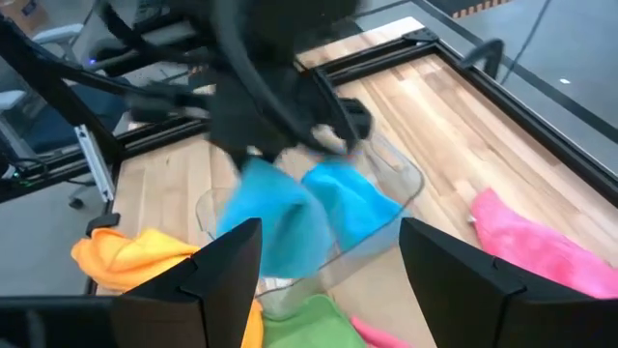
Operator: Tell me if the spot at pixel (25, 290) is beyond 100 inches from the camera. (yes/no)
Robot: no
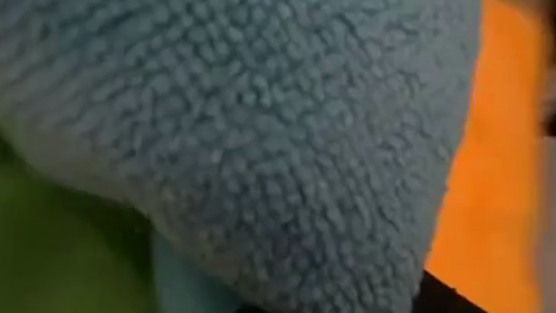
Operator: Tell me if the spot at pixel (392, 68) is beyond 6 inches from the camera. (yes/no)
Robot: no
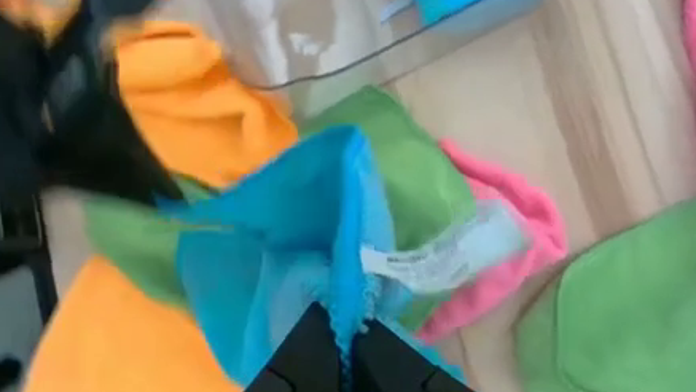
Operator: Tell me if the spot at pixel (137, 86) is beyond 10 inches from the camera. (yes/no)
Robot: yes
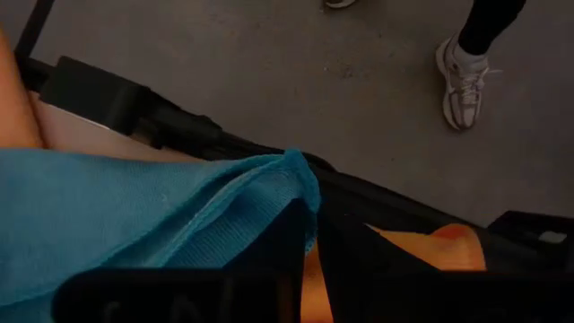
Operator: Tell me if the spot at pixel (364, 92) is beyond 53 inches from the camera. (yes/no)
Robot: no
